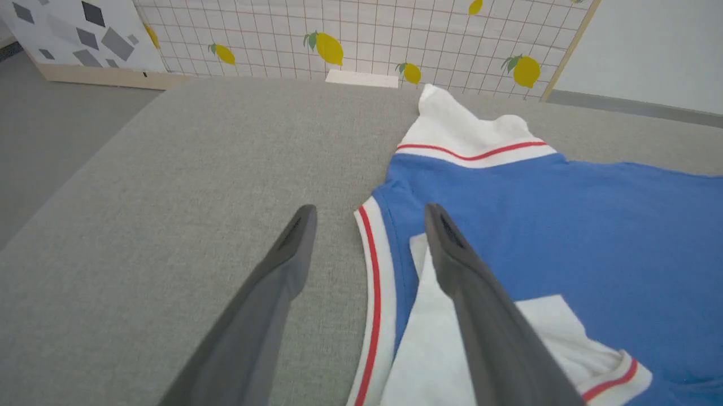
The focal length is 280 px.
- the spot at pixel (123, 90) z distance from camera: 103.9 cm
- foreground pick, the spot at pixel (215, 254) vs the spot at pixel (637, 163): the spot at pixel (215, 254)
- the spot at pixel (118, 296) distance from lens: 18.3 cm
